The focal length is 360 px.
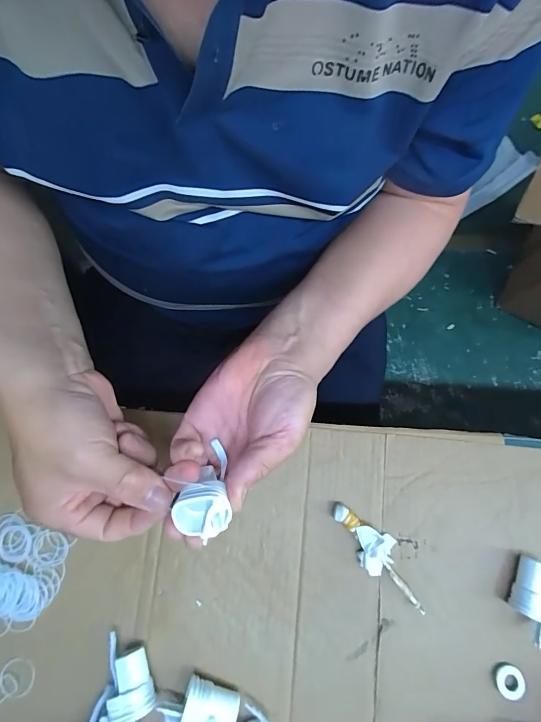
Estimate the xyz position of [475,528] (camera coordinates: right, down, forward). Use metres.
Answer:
(0.185, 0.151, 0.326)

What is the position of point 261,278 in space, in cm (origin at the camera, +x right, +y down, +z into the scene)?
(-1.0, -8.4, 36.8)

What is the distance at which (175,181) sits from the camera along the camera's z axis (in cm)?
27.9

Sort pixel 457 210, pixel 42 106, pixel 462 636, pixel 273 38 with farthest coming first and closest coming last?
pixel 457 210, pixel 462 636, pixel 42 106, pixel 273 38

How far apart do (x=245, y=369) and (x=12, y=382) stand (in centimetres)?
15.1

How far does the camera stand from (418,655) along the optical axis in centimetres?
30.5

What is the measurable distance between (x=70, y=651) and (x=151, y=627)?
76 millimetres

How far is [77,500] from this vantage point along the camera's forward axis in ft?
0.778

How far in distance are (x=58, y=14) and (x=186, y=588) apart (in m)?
0.409

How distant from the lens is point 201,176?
0.912 feet

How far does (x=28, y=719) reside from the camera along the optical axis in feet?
1.021

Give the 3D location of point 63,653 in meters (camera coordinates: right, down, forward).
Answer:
(-0.185, 0.261, 0.323)

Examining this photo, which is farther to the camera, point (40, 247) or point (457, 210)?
point (457, 210)

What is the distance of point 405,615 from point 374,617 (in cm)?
2.6

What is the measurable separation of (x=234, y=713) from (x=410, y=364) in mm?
954

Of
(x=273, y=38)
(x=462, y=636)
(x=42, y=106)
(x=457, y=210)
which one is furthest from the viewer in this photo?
(x=457, y=210)

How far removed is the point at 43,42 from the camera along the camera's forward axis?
19.5 centimetres

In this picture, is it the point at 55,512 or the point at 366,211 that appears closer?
the point at 55,512

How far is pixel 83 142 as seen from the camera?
0.819 ft

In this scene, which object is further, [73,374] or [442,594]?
[442,594]

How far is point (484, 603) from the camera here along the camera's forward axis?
12.27 inches

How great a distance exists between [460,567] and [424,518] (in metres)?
0.048

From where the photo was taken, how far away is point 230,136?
0.254m
